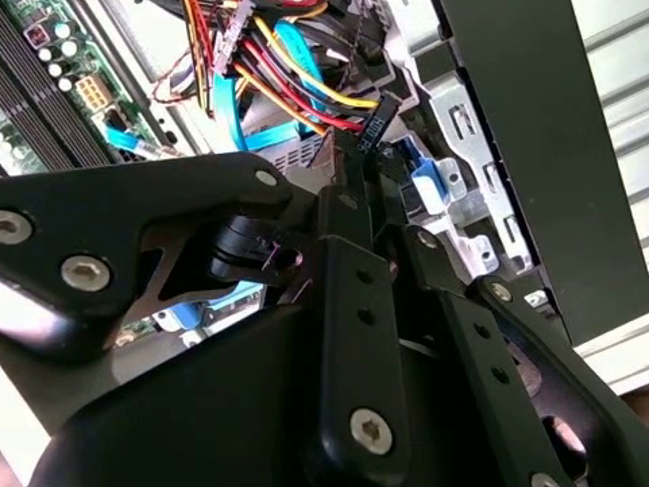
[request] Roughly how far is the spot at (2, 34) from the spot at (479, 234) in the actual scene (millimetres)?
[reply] 281 mm.
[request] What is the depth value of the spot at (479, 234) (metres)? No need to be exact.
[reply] 0.21 m.
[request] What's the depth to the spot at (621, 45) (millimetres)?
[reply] 335 mm.
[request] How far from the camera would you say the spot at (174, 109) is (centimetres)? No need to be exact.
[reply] 33 cm.
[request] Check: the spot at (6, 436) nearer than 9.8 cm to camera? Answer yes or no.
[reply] Yes.
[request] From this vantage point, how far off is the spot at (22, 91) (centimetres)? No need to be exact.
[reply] 31 cm.
